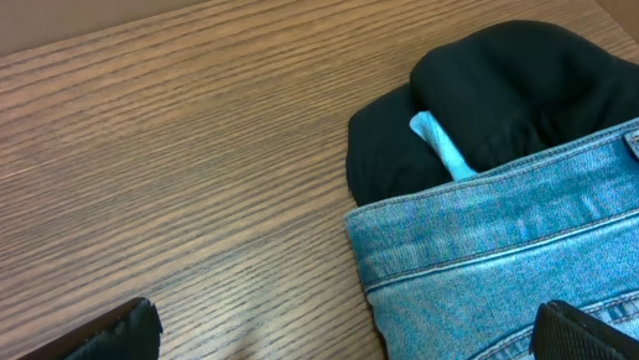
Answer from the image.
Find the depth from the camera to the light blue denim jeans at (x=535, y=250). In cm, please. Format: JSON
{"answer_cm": 17}
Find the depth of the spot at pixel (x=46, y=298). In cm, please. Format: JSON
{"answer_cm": 20}
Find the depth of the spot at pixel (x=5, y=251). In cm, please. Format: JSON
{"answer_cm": 20}
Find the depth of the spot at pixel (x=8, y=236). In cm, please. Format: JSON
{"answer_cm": 21}
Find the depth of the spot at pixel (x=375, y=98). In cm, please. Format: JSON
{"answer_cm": 25}
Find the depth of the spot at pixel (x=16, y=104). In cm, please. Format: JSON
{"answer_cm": 24}
